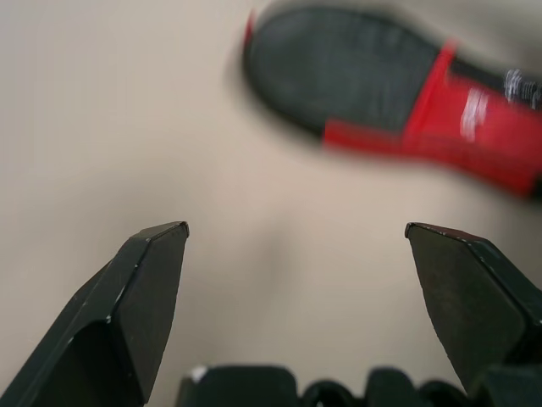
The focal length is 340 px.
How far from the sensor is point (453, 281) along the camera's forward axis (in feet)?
0.257

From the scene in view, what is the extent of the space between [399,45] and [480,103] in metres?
0.082

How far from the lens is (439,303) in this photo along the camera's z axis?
85 millimetres

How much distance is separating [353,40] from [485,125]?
12.4cm

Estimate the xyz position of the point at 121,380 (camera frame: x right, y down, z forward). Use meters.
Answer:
(-0.029, 0.034, 0.063)

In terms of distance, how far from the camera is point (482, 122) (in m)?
0.240

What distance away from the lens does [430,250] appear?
0.295ft

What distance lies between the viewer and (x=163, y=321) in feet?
0.257

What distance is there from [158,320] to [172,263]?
15mm

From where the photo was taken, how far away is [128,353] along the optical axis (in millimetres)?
62

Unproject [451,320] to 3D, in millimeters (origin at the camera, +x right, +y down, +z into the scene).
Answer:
(43, 28, 79)

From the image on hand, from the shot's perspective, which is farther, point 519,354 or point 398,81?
point 398,81

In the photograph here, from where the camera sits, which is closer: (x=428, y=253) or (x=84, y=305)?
(x=84, y=305)

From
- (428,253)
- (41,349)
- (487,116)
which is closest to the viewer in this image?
(41,349)

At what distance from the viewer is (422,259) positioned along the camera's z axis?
95 millimetres

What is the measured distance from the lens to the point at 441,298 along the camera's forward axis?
0.083m

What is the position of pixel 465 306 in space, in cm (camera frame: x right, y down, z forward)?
(4.3, 2.3, 7.4)

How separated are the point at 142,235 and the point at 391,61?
261 millimetres

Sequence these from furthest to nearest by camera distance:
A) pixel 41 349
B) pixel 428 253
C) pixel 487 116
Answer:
pixel 487 116 > pixel 428 253 > pixel 41 349

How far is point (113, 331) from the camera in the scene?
5.8cm

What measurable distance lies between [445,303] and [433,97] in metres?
0.214

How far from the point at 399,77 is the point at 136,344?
0.880 feet

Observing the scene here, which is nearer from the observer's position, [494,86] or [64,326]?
[64,326]
